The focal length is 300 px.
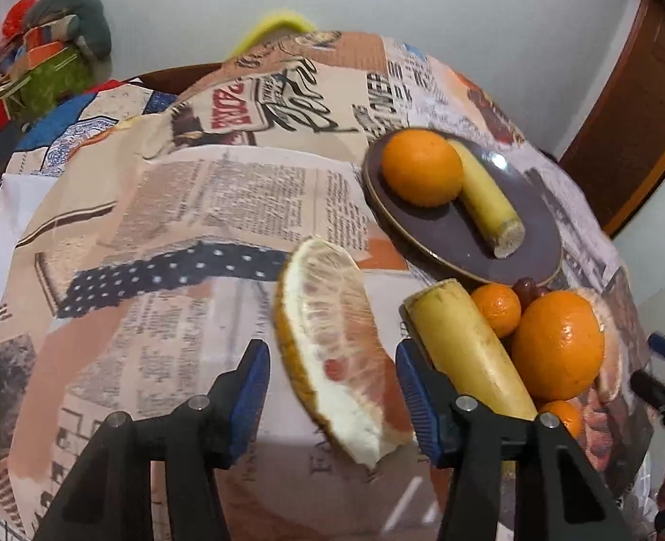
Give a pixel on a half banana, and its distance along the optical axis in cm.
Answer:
[468, 351], 12.0 cm

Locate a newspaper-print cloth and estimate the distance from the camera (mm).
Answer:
[189, 230], 160 mm

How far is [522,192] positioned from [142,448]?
1.110 feet

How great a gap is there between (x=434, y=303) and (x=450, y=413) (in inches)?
2.94

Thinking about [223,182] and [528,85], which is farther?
[528,85]

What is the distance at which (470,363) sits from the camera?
11.8 centimetres

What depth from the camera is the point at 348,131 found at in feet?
0.904

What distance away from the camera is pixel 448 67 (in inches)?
20.77

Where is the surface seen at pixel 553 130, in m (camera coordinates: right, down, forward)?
(1.672, -1.065, 1.573)

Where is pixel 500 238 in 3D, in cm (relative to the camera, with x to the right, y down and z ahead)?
(12.1, -2.3, 18.8)

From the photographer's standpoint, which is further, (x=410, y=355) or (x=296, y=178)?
(x=296, y=178)

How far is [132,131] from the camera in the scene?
8.71 inches

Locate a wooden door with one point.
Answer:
[644, 105]

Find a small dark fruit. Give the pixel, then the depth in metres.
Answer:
(528,288), 0.157 metres

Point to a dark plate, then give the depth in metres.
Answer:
(530, 235), 0.222 metres

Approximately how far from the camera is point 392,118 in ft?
1.210

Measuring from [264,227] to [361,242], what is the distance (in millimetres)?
60

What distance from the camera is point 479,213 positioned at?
0.199 m

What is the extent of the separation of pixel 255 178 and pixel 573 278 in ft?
0.936

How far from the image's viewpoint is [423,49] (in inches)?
44.93

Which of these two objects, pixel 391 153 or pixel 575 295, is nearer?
pixel 575 295

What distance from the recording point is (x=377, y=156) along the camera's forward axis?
22.7cm
